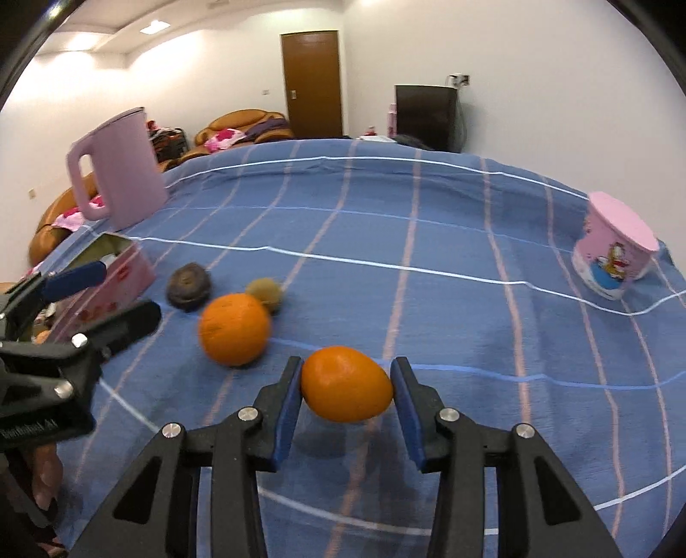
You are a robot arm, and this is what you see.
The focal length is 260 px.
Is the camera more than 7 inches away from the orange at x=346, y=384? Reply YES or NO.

NO

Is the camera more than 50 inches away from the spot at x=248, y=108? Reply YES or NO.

YES

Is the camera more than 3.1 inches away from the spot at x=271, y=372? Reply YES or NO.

YES

